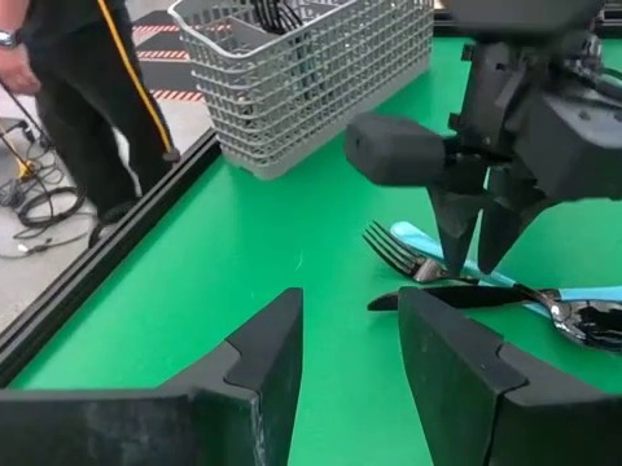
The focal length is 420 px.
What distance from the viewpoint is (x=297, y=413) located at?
0.860 ft

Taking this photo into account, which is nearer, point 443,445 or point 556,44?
point 443,445

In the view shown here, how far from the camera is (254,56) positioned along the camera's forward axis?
35.7cm

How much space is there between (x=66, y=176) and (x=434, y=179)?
2.37 m

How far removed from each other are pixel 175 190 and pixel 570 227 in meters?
0.37

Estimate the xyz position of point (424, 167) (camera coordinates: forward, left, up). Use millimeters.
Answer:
(224, -61, 35)

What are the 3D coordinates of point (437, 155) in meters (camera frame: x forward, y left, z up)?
(0.224, -0.068, 0.041)

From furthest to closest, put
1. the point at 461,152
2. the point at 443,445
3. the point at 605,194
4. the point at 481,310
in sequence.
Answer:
the point at 481,310, the point at 461,152, the point at 605,194, the point at 443,445

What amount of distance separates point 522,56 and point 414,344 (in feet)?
0.60

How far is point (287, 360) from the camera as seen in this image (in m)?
0.08

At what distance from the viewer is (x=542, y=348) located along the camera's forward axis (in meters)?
0.27

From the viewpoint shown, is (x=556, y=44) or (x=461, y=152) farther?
(x=461, y=152)

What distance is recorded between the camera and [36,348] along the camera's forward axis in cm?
32.6

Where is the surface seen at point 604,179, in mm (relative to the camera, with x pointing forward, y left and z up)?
(188, -134, 25)

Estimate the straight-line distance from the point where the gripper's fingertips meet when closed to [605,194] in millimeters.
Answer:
158

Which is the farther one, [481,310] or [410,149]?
[481,310]

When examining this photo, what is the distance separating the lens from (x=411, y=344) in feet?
0.31

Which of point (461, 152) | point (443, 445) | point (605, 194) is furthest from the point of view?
point (461, 152)

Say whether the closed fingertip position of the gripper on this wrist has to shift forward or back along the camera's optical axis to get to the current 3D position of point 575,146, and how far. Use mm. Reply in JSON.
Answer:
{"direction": "forward", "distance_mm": 72}

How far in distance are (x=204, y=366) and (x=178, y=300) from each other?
29.6 cm

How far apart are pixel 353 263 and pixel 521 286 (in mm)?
126

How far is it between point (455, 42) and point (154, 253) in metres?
0.52

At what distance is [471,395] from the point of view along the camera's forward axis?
0.221 feet

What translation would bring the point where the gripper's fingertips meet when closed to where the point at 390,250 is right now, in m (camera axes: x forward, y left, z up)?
(0.233, -0.053, 0.006)

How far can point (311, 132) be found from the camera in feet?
1.49

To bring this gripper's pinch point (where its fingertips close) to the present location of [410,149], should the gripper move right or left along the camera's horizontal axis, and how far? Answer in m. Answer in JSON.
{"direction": "right", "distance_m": 0.040}

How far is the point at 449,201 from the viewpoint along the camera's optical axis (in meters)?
0.26
